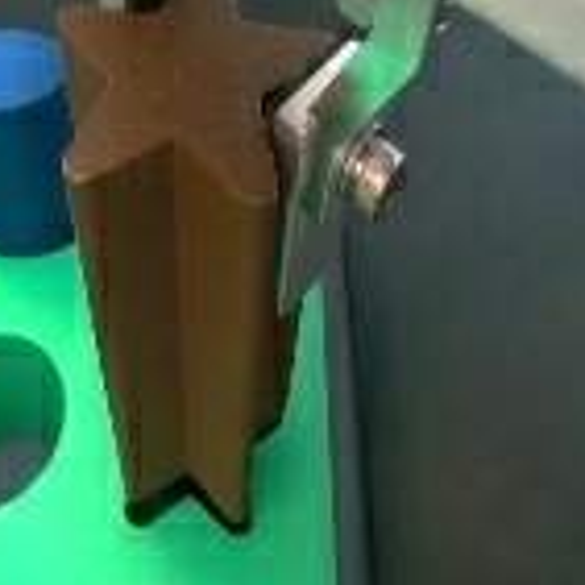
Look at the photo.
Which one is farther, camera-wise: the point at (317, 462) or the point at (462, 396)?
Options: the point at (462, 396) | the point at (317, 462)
the point at (462, 396)
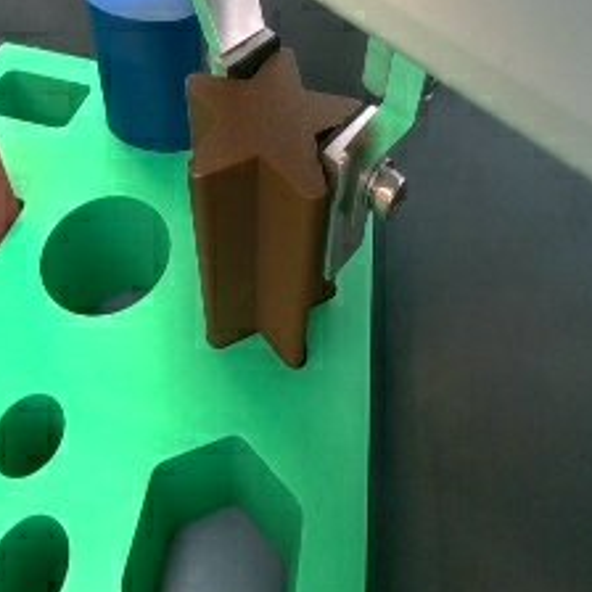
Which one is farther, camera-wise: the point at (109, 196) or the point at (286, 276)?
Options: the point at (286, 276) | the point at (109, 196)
the point at (109, 196)
